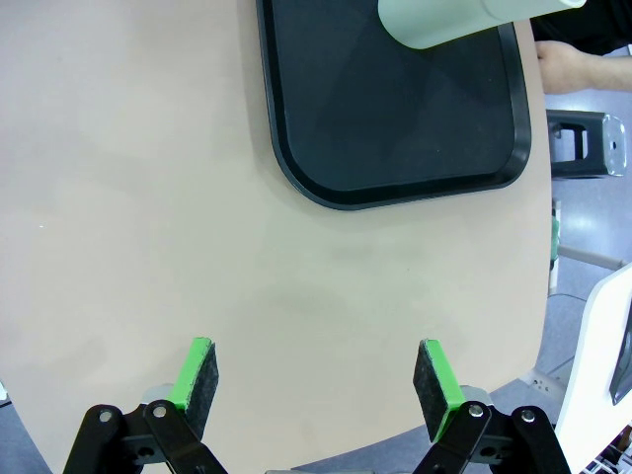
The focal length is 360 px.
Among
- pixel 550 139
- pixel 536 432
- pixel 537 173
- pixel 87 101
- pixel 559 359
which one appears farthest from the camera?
pixel 559 359

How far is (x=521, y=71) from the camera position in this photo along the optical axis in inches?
11.92

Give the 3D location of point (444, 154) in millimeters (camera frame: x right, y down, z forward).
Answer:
(115, -82, 300)

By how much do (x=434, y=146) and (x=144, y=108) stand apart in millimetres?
240

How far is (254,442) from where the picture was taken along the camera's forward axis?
0.307 m

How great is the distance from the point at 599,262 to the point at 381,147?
63.96 inches

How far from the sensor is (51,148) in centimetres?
20.8

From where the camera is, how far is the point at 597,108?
1.595m

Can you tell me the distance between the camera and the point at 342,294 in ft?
0.991

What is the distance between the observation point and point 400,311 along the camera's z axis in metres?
0.324

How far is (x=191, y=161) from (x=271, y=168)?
6.0 cm

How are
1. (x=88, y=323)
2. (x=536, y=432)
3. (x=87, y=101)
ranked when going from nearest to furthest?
(x=536, y=432) → (x=87, y=101) → (x=88, y=323)

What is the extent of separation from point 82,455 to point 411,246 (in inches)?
11.52

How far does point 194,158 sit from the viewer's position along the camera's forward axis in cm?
24.5

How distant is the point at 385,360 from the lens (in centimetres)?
33.1

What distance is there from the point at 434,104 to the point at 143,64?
242 millimetres

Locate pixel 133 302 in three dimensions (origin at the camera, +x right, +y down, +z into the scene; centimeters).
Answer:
(-14.2, 4.5, 25.0)

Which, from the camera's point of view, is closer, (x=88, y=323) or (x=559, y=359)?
(x=88, y=323)

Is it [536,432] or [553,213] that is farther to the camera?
[553,213]

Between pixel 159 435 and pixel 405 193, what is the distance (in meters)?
0.259

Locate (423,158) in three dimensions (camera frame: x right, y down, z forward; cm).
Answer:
(9.2, -7.5, 29.4)

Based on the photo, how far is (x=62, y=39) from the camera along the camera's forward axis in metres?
0.191

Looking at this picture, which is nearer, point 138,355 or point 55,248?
point 55,248
